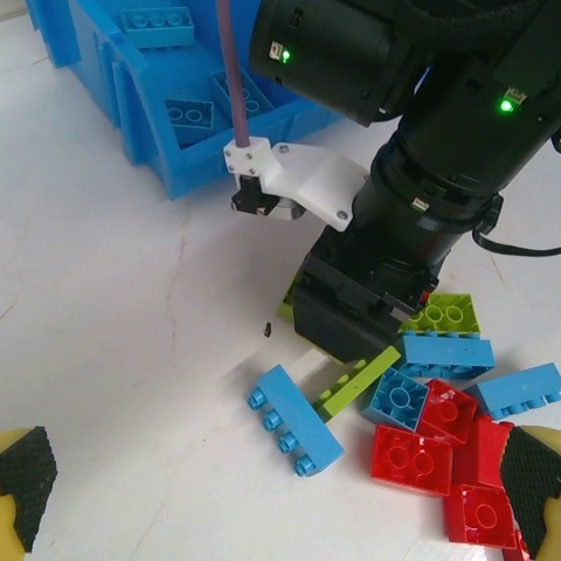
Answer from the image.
The spot occupied by the lime green brick located at column 348, row 388 is where the light blue brick located at column 397, row 397 needs to end up; what move in the camera's left/right, up/down and forward/back directions gets it there? Use meters. A rough figure will do.
Answer:
left 0.04 meters, then up 0.01 meters, then back 0.02 meters
Would you say the light blue brick located at column 397, row 397 is narrower than 0.046 meters?
Answer:
yes
